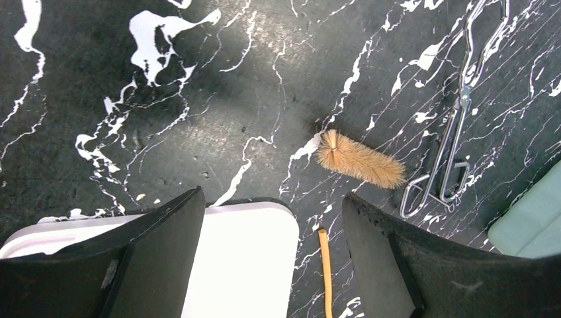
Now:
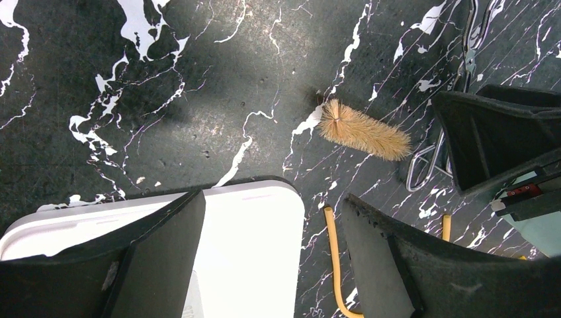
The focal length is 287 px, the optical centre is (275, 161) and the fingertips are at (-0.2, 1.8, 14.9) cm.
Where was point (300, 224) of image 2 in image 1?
[294, 245]
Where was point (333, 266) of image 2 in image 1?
[324, 287]
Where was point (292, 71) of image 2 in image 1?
[293, 100]
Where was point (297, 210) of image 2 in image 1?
[291, 229]
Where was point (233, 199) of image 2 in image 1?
[229, 218]
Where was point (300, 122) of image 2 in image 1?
[298, 148]
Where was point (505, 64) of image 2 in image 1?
[500, 100]
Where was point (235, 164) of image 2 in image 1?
[233, 185]
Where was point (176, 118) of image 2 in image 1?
[178, 140]
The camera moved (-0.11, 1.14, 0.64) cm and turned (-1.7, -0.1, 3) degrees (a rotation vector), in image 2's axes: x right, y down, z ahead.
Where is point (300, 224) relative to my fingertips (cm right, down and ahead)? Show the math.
In image 1: (294, 245)
Lens distortion: small
Without the rotation = (294, 245) rotated by (1.7, 0.1, -3) degrees = (298, 235)
Disparity in y = 235 − 224 = 11 px
Pixels from centre = 235 − 161 = 74 px
Depth = (focal length × move down − pixels from centre × move ahead) / disparity = (287 × 1.14 − 74 × 0.64) / 11 = (327.18 − 47.36) / 11 = 279.82 / 11 = 25.4 cm
Right of the camera = (x − centre x) × depth / focal length = (300 − 275) × 25.4 / 287 = 2.2 cm
Down from the camera = (y − centre y) × depth / focal length = (224 − 161) × 25.4 / 287 = 5.6 cm
Offset = (right, down, depth) − fingertips = (2.2, 5.6, 25.4) − (-0.2, 1.8, 14.9) = (2.4, 3.8, 10.5) cm
Would closing now pinch that exact spot? no
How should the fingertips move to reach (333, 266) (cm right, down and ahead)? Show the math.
In image 1: (324, 287)
Lens distortion: small
Without the rotation = (324, 287) rotated by (1.7, 0.1, -3) degrees = (330, 274)
Disparity in y = 274 − 266 = 8 px, too small to triangulate
Depth by eye ≈ 30.6 cm
Right of the camera = (x − centre x) × depth / focal length = (333 − 275) × 30.6 / 287 = 6.2 cm
Down from the camera = (y − centre y) × depth / focal length = (266 − 161) × 30.6 / 287 = 11.2 cm
Offset = (right, down, depth) − fingertips = (6.2, 11.2, 30.6) − (-0.2, 1.8, 14.9) = (6.4, 9.4, 15.7) cm
Would closing now pinch that exact spot? no
